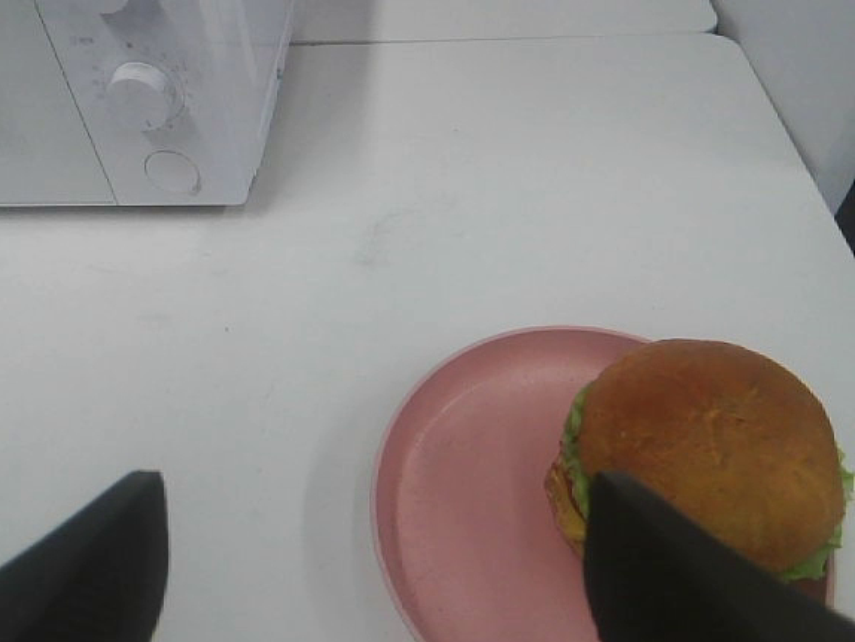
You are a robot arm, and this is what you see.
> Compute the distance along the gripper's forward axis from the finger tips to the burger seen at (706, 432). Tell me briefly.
About 14.5 centimeters along the axis.
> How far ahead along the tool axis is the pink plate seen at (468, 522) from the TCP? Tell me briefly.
Still 20.9 centimeters.
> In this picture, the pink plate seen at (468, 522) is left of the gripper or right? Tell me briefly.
right
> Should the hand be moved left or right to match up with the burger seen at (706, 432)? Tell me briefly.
Confirmed: right.
